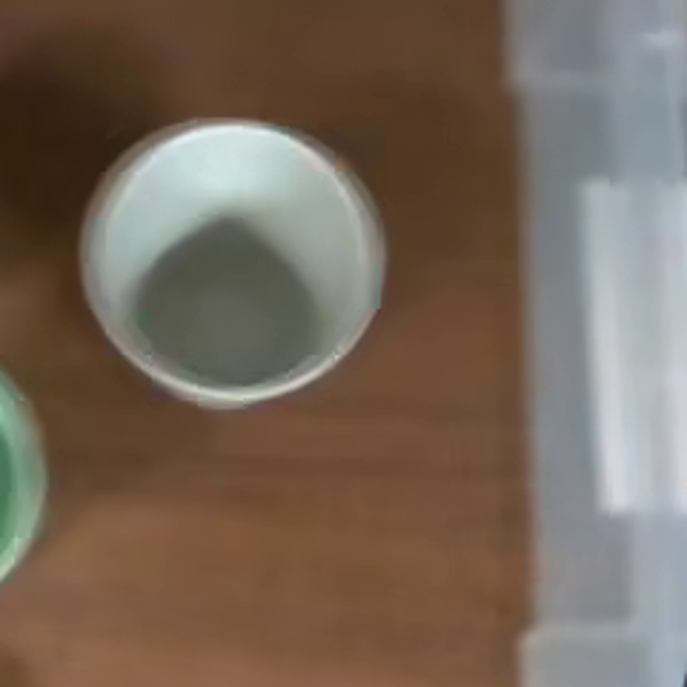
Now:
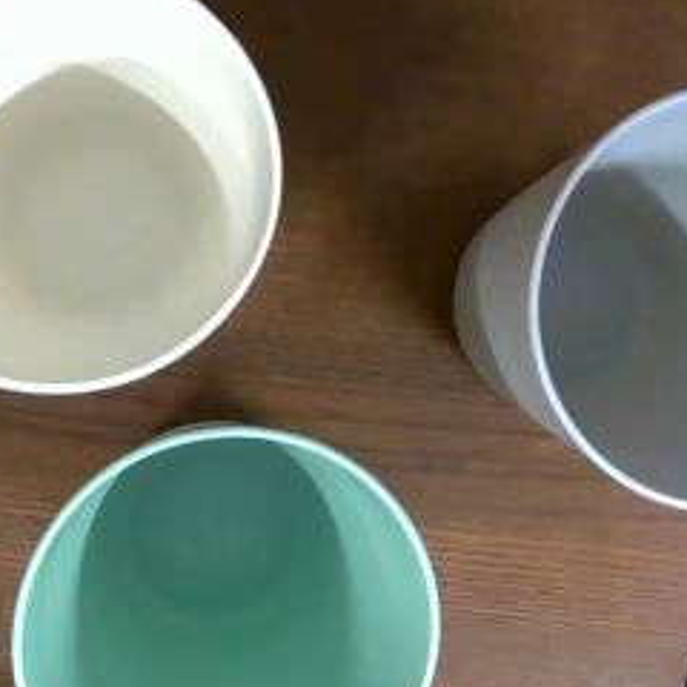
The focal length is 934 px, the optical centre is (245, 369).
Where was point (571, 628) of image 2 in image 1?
[252, 587]
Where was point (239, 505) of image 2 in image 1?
out of view
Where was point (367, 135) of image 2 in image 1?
[83, 216]
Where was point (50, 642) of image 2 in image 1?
out of view
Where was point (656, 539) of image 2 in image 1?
[318, 513]
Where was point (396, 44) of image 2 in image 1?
[103, 155]
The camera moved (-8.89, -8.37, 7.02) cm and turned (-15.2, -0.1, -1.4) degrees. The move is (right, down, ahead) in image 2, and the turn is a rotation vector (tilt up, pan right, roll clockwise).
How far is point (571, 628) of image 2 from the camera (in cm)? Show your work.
Match in image 1: (252, 587)
Lens distortion: small
Corrected for the turn = (252, 587) rotated by (15.2, 0.1, 1.4) degrees = (251, 336)
Disparity in x = 251 - 571 = -320 px
Pixels from centre = 251 - 245 = 6 px
Depth = (focal length * move right - pixels from centre * move ahead) / disparity = (934 * (-8.89) - 6 * 7.02) / (-320) = (-8303.26 - 42.12) / (-320) = -8345.38 / (-320) = 26.1 cm
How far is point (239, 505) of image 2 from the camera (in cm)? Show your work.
Match in image 1: out of view, so can't triangulate
Depth: about 24.7 cm
